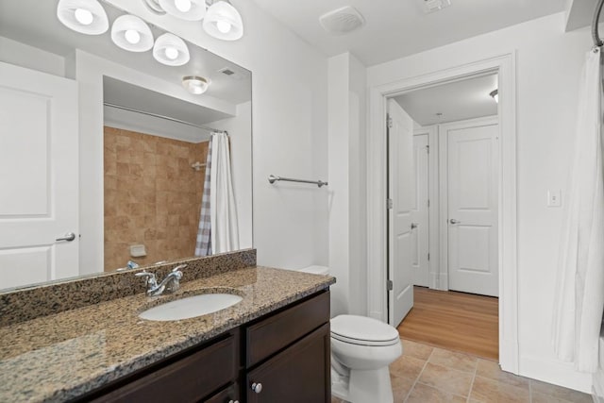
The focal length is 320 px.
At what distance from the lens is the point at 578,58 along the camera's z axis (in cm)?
187

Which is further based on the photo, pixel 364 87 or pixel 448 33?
pixel 364 87

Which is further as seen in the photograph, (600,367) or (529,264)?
(529,264)

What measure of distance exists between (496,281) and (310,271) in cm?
275

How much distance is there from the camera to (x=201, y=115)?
1.50 m

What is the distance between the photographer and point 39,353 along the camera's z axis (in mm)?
686

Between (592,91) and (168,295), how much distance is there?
206 cm

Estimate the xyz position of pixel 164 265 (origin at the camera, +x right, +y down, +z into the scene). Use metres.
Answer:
(-0.56, 0.26, 1.29)

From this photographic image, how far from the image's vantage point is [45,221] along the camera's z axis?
1.00 meters

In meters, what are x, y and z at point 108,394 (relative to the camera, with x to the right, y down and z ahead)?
(-0.38, 0.38, 0.62)

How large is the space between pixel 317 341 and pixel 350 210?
1.26 meters

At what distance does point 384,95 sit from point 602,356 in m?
2.09

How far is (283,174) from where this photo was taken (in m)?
2.02

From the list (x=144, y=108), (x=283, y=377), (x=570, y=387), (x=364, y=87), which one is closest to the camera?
(x=283, y=377)

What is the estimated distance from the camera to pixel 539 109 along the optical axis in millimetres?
1971

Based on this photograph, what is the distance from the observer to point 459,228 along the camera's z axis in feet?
13.0

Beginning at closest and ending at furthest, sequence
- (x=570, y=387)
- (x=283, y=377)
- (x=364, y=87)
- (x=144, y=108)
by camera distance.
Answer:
(x=283, y=377)
(x=144, y=108)
(x=570, y=387)
(x=364, y=87)

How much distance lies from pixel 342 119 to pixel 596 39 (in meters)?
1.43

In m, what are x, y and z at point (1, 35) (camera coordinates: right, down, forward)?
(-0.87, -0.48, 0.92)

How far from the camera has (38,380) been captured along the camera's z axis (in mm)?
574

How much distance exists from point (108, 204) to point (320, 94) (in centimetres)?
171

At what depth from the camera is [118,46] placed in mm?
1211

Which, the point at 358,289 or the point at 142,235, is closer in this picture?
the point at 142,235
